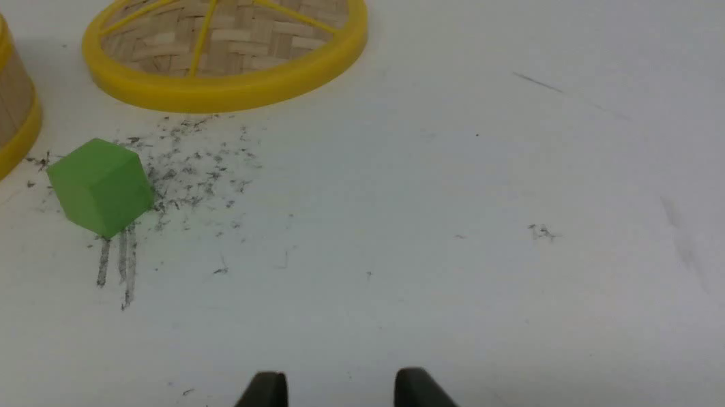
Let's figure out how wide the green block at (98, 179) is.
I'd say 49 millimetres.
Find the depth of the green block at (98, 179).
It's about 307 millimetres away.
